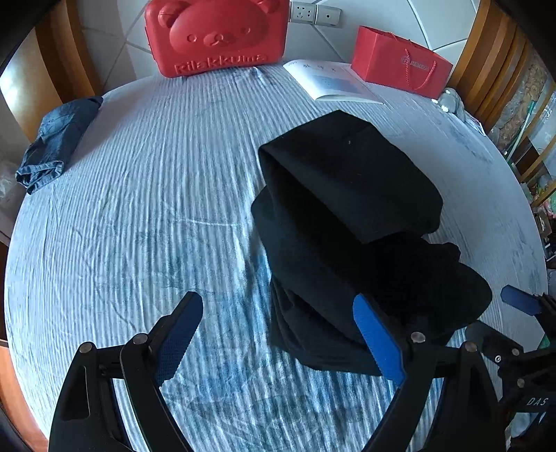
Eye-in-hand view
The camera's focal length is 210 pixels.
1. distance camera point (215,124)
292 mm
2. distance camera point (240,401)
153 mm
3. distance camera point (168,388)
150 mm
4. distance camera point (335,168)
126 mm
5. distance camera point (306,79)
355 mm
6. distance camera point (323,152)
133 mm
